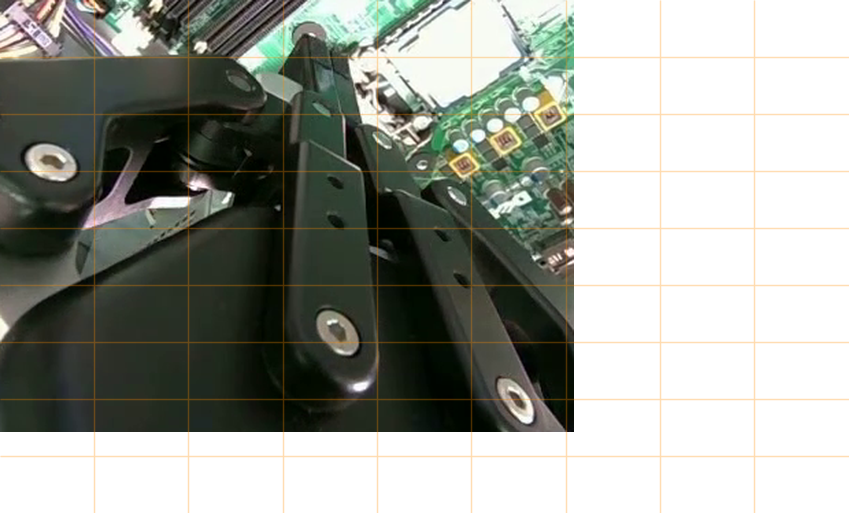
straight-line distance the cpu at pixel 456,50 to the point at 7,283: 165 millimetres
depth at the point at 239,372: 67 millimetres
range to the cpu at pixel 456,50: 187 millimetres
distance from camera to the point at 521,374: 81 millimetres
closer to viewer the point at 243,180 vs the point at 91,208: the point at 91,208
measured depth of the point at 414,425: 73 millimetres
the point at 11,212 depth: 70 millimetres
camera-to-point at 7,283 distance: 71 millimetres
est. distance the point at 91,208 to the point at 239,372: 31 millimetres
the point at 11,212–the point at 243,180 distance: 58 millimetres
